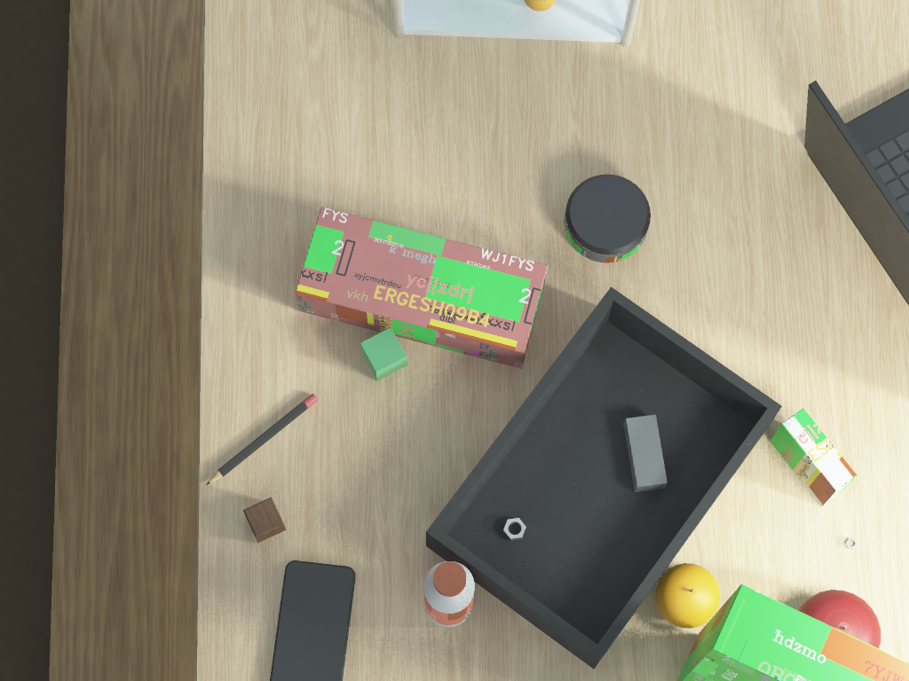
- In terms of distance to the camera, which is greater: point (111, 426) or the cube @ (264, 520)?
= point (111, 426)
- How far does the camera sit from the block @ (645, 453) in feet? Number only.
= 6.7
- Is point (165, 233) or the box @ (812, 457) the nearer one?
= box @ (812, 457)
